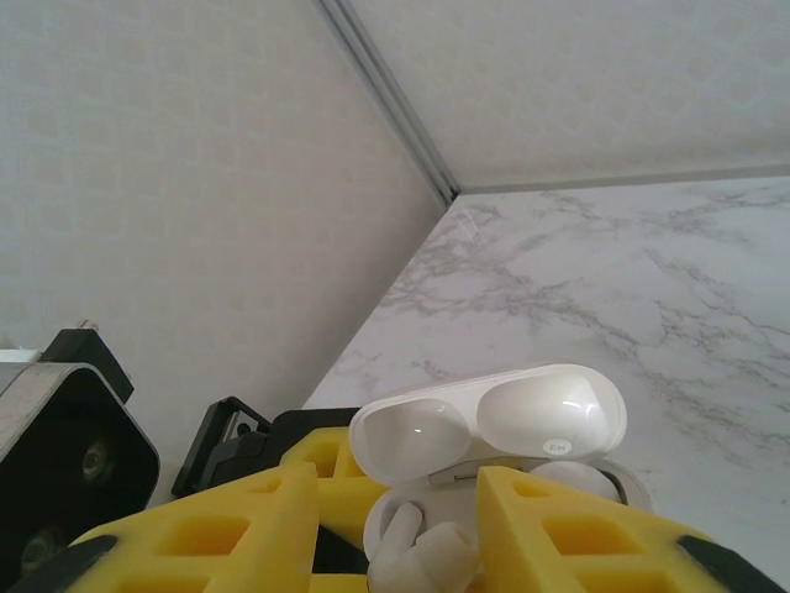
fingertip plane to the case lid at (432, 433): 0.8 inches
